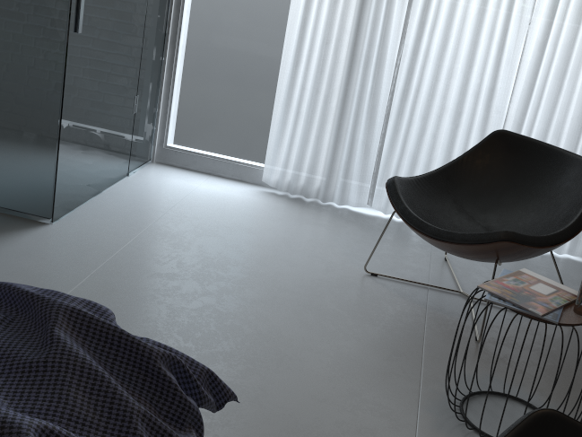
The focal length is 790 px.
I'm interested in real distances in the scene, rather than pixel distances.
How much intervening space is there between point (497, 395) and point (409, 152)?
1828 mm

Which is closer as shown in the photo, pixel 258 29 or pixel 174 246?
pixel 174 246

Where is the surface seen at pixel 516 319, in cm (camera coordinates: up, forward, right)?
(-43, 334, 96)

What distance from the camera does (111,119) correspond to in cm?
387

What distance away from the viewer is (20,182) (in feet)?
11.3

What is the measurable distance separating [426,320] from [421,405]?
65cm

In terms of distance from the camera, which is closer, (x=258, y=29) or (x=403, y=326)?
(x=403, y=326)

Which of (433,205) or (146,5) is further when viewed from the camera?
(146,5)

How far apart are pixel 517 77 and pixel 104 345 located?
122 inches

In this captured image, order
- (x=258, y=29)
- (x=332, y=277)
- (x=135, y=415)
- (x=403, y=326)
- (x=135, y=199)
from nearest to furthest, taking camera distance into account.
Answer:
(x=135, y=415), (x=403, y=326), (x=332, y=277), (x=135, y=199), (x=258, y=29)

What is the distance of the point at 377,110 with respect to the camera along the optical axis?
13.8ft

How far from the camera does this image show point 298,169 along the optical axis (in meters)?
4.35

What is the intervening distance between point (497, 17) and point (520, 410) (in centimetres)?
211

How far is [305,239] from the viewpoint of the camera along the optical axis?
3.82 meters

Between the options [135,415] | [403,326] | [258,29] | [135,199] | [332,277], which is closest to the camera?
[135,415]

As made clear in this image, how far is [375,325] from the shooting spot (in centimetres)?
306

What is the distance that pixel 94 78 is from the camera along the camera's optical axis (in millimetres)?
3562

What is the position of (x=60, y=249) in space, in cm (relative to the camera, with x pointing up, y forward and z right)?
(-13, 324, -93)

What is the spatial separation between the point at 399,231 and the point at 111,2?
1.83m

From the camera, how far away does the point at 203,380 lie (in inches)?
63.1

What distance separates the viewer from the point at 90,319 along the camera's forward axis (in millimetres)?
1436

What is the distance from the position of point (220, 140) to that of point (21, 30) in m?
1.50

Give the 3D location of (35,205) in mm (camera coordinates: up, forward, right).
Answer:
(60, 3474, -1103)
